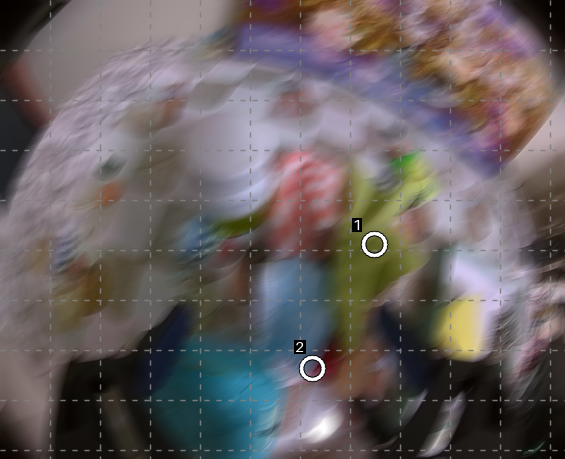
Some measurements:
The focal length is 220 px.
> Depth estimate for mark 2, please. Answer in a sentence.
The depth of mark 2 is 0.158 m.
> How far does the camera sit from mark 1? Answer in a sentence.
The estimated depth of mark 1 from the camera is 0.166 m.
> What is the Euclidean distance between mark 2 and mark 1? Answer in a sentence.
The distance from mark 2 to mark 1 is 0.115 m.
